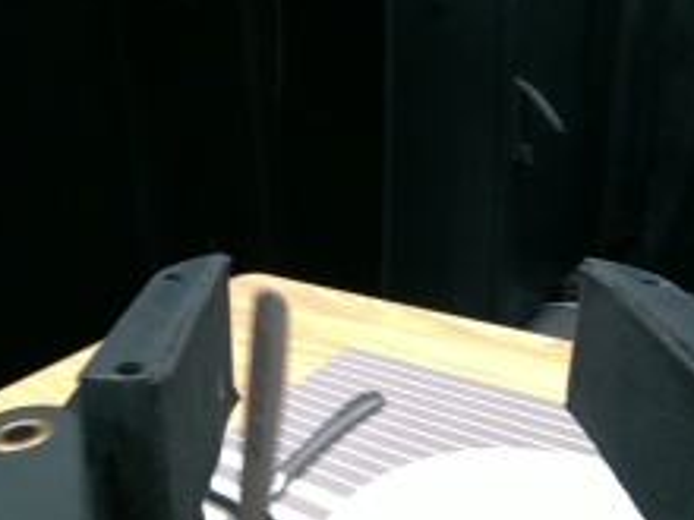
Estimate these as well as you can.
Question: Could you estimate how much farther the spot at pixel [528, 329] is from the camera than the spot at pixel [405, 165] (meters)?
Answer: 0.26

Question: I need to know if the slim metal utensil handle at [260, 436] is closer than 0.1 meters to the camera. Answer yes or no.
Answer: No

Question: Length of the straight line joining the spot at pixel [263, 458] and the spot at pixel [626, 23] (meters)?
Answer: 2.01

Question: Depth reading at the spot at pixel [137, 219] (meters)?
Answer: 1.40

